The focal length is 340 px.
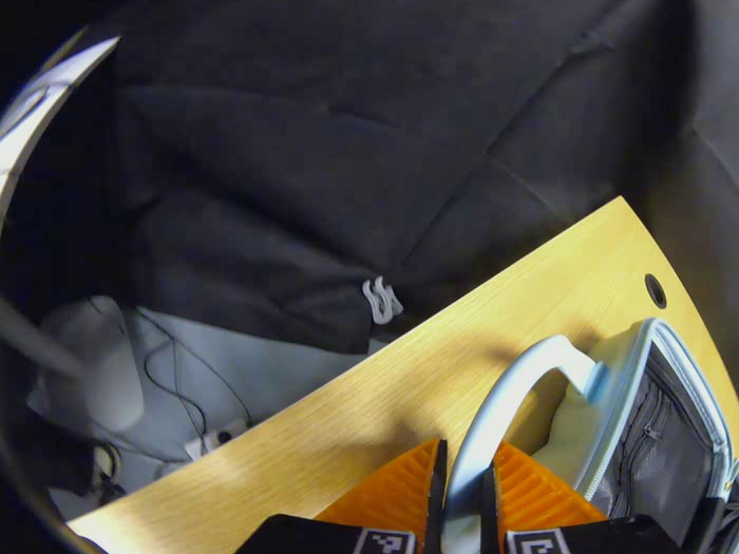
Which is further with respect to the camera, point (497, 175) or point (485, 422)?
point (497, 175)

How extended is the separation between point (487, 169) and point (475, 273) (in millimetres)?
270

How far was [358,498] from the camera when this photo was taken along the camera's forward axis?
8.3 centimetres

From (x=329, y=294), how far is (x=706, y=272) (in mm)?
781

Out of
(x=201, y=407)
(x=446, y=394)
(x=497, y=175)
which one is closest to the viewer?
(x=446, y=394)

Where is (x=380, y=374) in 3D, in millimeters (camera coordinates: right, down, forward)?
(4, 50, 150)

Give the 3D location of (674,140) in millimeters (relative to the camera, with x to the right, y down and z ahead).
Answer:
(419, -254, 309)

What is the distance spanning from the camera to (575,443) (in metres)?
0.12

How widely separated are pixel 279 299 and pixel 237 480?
28.47 inches

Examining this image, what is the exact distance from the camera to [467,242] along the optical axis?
0.67 meters

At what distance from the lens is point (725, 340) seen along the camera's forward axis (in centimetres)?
31.8

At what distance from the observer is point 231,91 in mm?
429

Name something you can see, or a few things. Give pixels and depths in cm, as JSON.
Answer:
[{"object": "light wooden table", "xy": [346, 424], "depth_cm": 13.3}, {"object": "suitcase", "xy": [663, 424], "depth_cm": 15.3}]

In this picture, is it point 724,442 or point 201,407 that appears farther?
point 201,407

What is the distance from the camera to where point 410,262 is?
0.75m

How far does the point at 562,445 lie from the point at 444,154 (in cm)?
53.5

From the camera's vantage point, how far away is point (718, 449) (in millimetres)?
136

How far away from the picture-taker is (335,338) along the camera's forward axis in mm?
879
